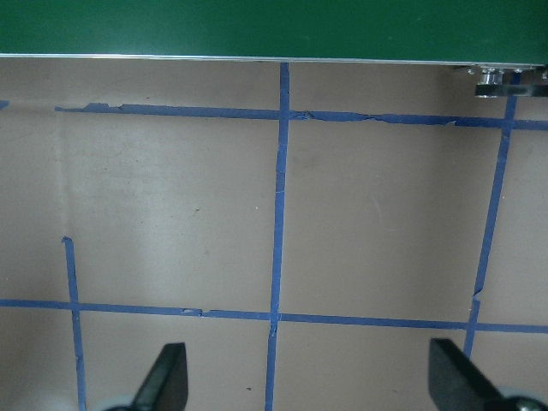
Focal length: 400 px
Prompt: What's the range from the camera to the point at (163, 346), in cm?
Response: Roughly 50.2 cm

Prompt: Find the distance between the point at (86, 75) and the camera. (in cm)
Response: Roughly 42.4 cm

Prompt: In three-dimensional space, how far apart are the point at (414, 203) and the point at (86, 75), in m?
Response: Roughly 0.384 m

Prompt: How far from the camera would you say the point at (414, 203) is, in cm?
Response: Roughly 44.7 cm

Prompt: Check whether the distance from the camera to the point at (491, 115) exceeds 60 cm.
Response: No

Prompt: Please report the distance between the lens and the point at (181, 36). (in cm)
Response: Roughly 34.5 cm

